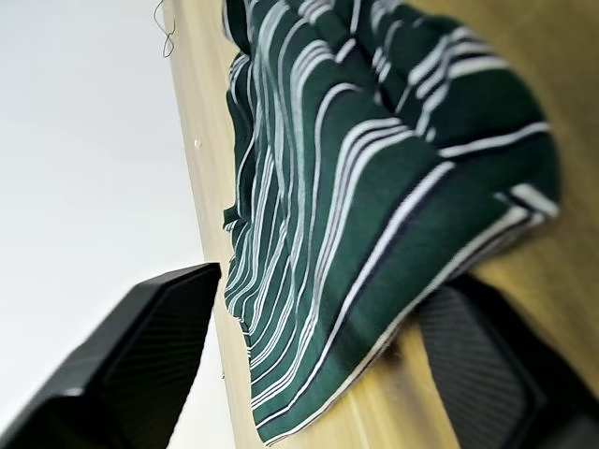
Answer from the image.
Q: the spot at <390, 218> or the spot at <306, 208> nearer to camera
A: spot at <390, 218>
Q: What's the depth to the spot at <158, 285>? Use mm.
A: 68
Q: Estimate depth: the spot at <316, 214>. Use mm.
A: 105
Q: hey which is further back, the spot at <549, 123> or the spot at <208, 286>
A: spot at <208, 286>
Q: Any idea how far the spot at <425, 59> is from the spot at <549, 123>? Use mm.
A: 36
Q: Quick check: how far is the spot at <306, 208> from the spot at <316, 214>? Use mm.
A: 8
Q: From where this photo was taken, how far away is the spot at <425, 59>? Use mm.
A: 77
